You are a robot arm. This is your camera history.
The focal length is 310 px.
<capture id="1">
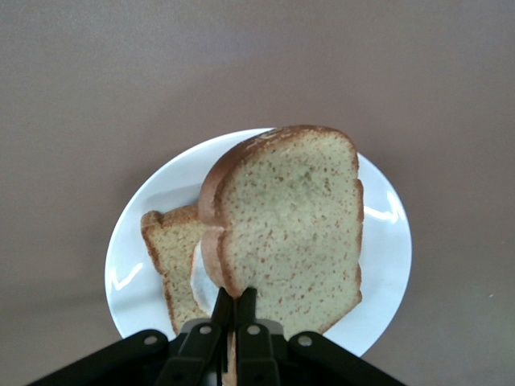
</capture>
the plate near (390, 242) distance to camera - 0.239 metres
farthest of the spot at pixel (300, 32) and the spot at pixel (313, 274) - the spot at pixel (300, 32)
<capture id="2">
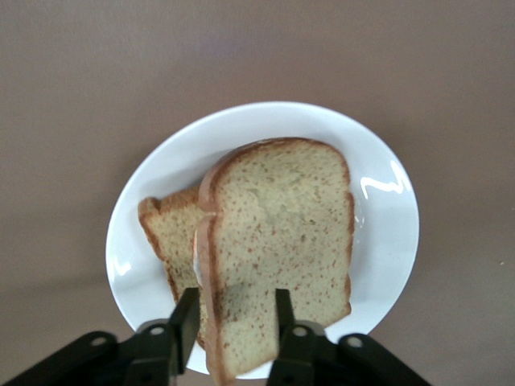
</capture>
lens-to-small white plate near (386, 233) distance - 0.240 metres
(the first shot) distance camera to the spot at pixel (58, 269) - 0.238 metres
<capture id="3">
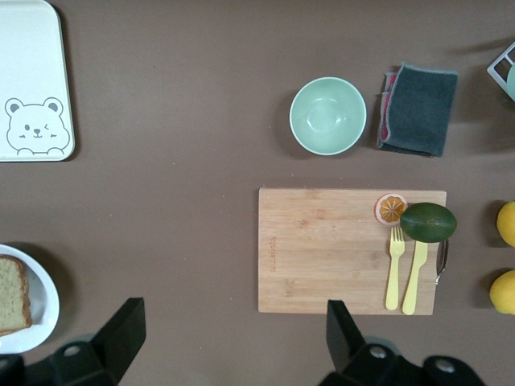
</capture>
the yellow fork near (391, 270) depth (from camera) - 0.566 metres
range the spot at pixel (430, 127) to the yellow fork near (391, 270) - 0.257 metres
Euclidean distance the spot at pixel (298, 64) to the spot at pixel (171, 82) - 0.220 metres
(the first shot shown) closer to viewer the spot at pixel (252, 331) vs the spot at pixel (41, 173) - the spot at pixel (252, 331)
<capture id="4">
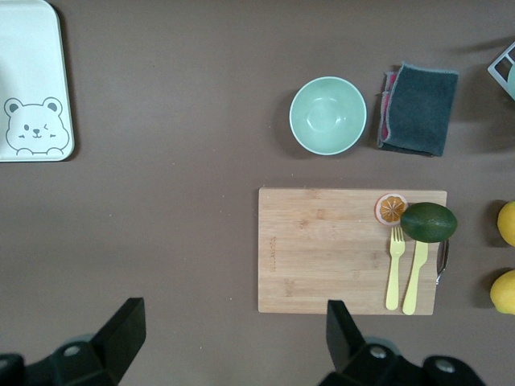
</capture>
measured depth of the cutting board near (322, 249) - 0.565 metres
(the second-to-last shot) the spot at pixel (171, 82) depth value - 0.539 metres
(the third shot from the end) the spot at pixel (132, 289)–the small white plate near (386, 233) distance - 0.192 metres
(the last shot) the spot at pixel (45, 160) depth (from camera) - 0.563 metres
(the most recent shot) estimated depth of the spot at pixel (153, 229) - 0.584 metres
